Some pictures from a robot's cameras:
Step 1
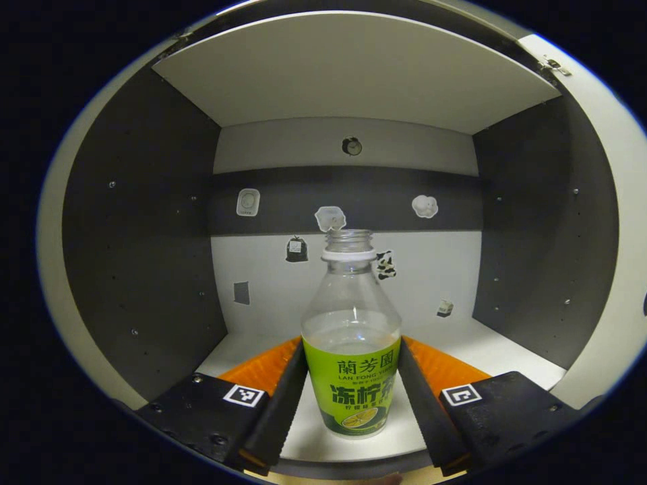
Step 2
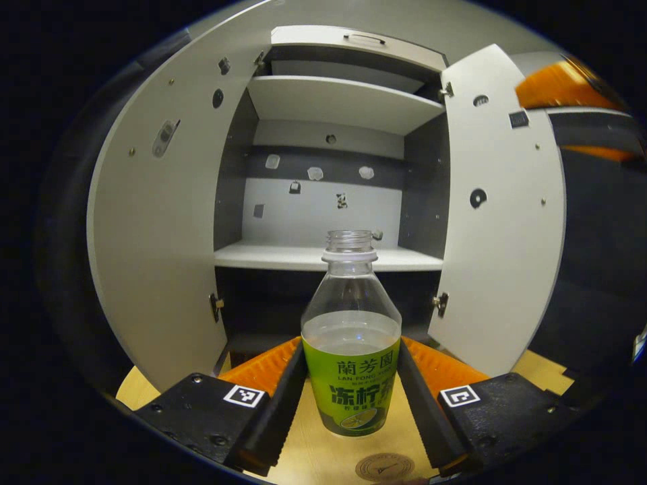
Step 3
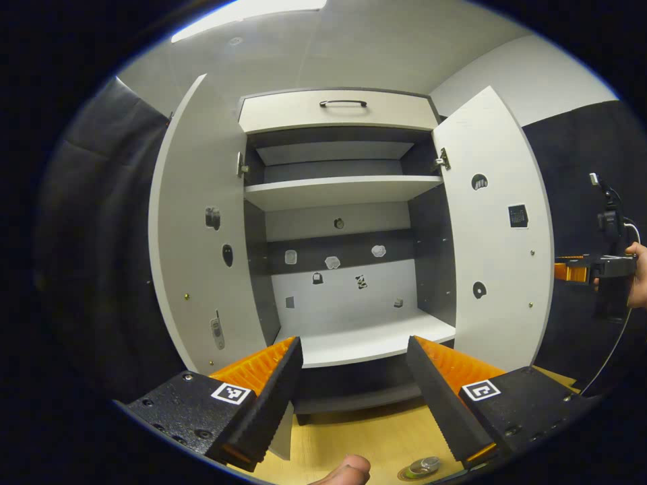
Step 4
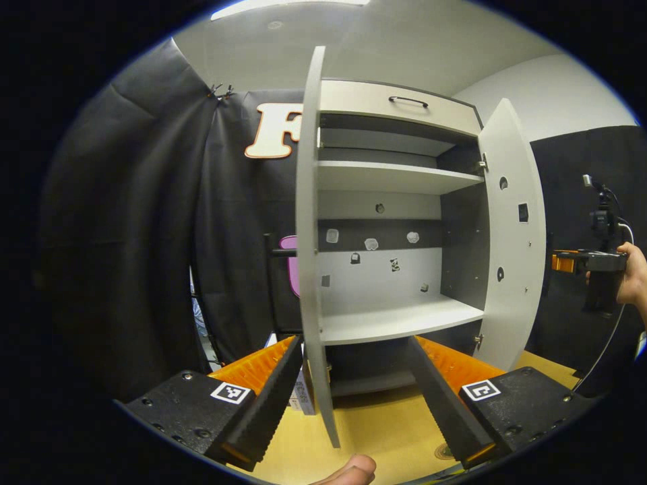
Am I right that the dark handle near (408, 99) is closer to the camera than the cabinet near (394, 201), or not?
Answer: Yes
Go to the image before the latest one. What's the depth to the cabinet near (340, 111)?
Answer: Around 426 millimetres
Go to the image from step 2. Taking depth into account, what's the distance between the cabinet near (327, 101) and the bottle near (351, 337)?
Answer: Around 594 millimetres
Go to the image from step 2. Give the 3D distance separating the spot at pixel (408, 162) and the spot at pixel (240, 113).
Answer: Around 522 millimetres
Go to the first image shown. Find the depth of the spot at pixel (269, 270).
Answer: Around 336 millimetres
